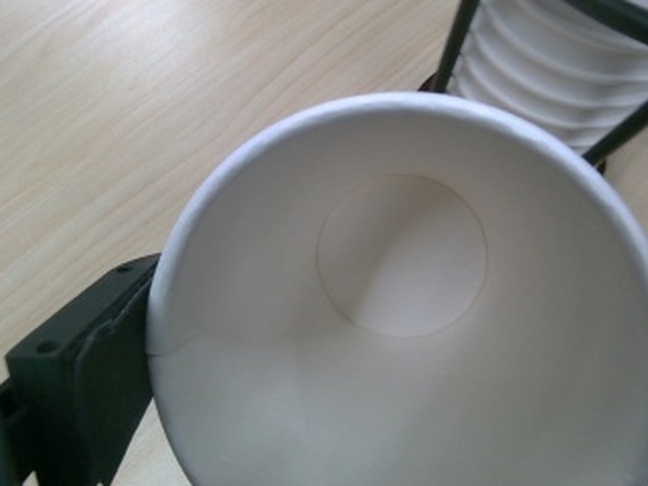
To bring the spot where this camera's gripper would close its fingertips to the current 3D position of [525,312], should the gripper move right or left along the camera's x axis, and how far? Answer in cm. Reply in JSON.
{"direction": "right", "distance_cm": 3.2}

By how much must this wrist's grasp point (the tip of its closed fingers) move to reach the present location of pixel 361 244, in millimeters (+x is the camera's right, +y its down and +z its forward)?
(-1, -7, 0)

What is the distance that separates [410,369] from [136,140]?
0.207 metres

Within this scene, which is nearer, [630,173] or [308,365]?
[308,365]

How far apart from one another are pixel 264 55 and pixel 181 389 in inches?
9.36

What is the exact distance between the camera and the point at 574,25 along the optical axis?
0.403 feet

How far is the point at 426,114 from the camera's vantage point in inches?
2.60

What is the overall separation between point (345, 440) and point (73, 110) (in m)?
0.250

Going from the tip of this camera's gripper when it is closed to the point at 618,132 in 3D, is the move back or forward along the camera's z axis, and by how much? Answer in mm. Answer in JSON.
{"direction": "forward", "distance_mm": 27}

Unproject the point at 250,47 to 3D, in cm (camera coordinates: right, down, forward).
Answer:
(-4.6, -12.1, 27.3)

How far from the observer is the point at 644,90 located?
141mm

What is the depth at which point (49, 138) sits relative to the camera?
247 millimetres

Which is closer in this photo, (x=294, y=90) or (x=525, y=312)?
(x=525, y=312)

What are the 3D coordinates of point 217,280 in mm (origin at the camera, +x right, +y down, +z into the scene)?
(-20, 7, 84)

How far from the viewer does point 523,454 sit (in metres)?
0.081

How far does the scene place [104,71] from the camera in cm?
26.5

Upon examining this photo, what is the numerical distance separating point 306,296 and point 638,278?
6.9 cm

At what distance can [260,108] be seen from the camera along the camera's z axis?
25.4 cm

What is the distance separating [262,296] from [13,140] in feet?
0.760

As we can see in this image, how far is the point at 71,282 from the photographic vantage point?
0.216 m

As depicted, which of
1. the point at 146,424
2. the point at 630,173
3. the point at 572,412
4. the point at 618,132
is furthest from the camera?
the point at 630,173

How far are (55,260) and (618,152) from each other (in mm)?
306

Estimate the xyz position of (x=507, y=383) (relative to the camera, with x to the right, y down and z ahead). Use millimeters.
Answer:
(38, 29, 91)

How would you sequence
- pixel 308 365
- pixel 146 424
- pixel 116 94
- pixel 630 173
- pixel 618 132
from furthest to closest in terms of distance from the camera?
pixel 116 94 > pixel 630 173 > pixel 146 424 > pixel 618 132 > pixel 308 365

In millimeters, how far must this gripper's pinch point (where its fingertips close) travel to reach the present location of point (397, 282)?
10

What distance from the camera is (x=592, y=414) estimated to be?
0.074m

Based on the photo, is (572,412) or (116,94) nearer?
(572,412)
